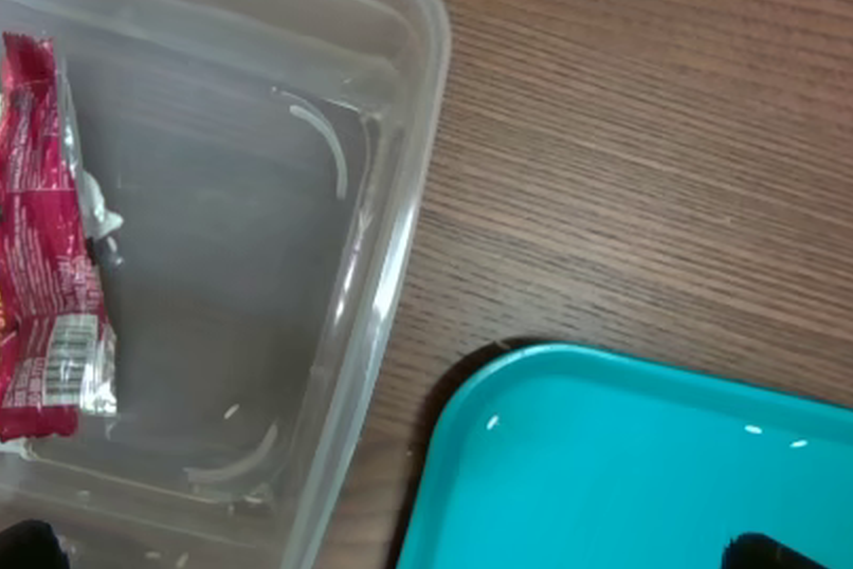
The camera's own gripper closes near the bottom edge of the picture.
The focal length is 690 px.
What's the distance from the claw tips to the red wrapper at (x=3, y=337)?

Around 0.182 metres, I'd say.

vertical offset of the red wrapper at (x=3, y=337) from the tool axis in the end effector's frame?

You'd move 0.032 metres down.

